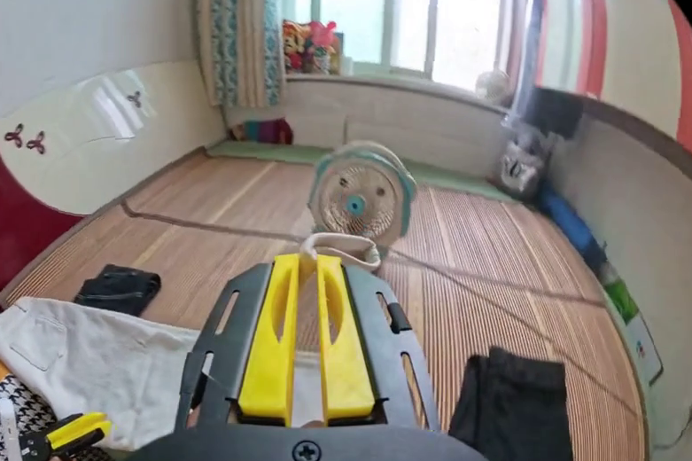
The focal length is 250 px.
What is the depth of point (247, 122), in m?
1.498
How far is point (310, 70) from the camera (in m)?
1.266
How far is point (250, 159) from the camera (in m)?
1.345
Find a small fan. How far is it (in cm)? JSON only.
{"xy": [362, 190], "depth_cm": 62.7}
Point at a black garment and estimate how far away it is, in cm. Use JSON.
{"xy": [513, 409], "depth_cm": 34.7}
